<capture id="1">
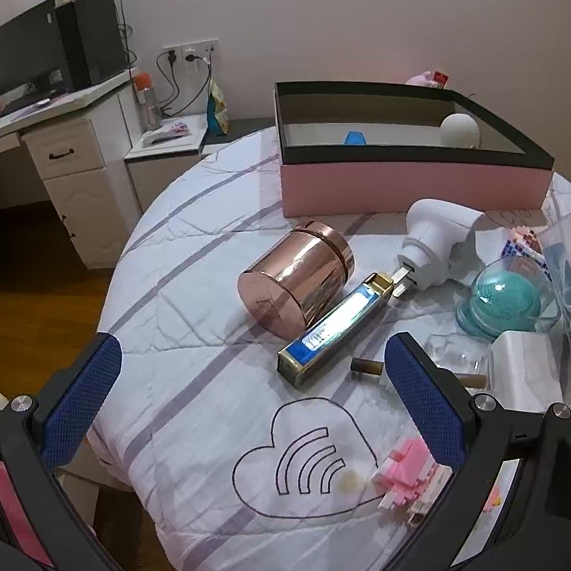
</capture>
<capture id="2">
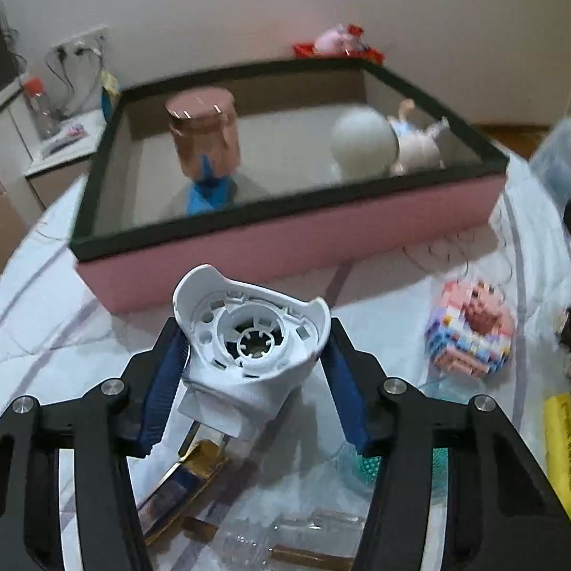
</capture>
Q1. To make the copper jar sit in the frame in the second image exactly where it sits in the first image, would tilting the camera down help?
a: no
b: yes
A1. a

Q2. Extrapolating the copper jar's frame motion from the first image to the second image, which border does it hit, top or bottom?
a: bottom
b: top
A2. b

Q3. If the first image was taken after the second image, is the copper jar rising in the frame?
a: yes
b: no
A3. b

